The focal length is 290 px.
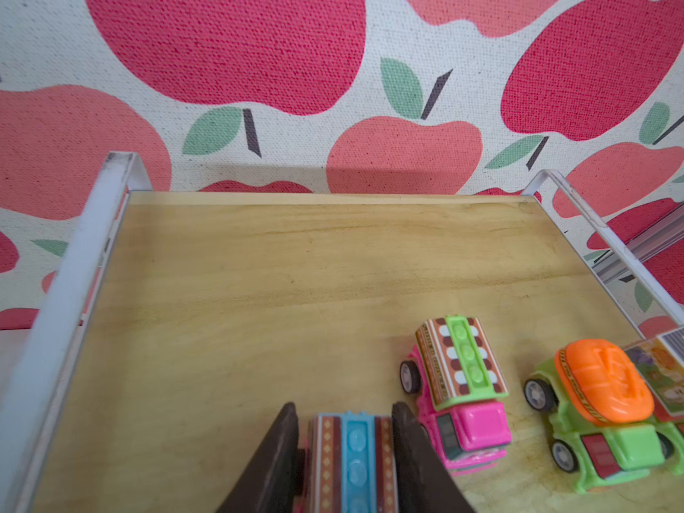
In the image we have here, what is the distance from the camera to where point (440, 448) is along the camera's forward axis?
105mm

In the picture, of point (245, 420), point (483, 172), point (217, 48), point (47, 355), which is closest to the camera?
point (47, 355)

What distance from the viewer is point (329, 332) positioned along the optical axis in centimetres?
13.8

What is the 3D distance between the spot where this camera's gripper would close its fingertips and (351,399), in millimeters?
29

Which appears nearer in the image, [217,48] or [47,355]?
[47,355]

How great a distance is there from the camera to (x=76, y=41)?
0.641 feet

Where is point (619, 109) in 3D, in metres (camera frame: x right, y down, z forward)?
(0.319, -0.158, 0.322)

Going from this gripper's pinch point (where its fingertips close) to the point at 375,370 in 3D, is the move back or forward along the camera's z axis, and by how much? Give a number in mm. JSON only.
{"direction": "forward", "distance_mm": 36}

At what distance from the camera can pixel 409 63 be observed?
0.248 meters

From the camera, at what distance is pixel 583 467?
11.2 centimetres

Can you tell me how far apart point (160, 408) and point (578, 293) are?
233 millimetres

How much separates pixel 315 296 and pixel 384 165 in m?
0.220

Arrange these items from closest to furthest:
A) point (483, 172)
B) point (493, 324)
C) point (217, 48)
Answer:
1. point (493, 324)
2. point (217, 48)
3. point (483, 172)

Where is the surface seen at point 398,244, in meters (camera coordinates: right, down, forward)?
(0.035, -0.007, 0.177)

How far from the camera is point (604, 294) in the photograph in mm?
187

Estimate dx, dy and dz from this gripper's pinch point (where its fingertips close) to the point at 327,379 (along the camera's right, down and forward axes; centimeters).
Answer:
(-0.7, 0.1, 3.1)

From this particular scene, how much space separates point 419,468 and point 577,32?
0.358 m

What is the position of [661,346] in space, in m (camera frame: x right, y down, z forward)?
(0.140, 0.036, 0.124)

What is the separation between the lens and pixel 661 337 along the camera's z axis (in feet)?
0.412

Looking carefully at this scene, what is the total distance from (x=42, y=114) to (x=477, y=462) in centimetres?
35.1

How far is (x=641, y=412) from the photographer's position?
0.350ft

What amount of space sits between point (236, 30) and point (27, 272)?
14.29 inches

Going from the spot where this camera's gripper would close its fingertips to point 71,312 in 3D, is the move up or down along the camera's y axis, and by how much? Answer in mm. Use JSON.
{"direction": "up", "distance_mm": 31}

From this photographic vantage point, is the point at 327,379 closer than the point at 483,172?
Yes

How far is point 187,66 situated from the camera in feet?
0.717

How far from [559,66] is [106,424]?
1.347ft
